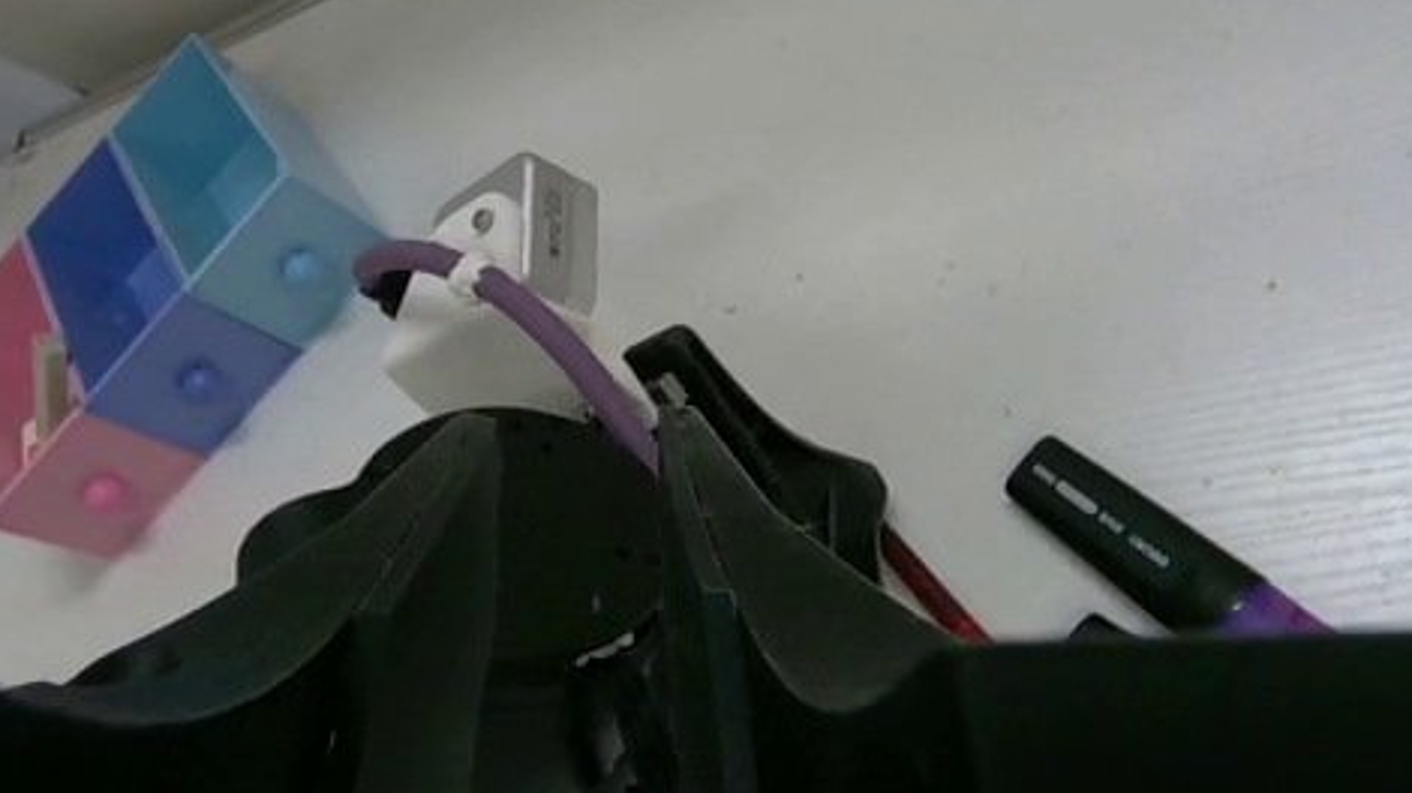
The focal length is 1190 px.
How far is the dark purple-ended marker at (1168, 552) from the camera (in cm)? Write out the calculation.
Physical size: about 2.4 cm
Endpoints: (1137, 598), (1186, 526)
Size in the image = sqrt((1186 - 1137)^2 + (598 - 526)^2) = 87 px
Distance from the camera = focal length * physical size / size in the image = 1190 * 2.4 / 87 = 32.8 cm
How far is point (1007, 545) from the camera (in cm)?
36.6
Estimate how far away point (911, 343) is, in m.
0.414
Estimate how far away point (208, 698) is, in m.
0.065
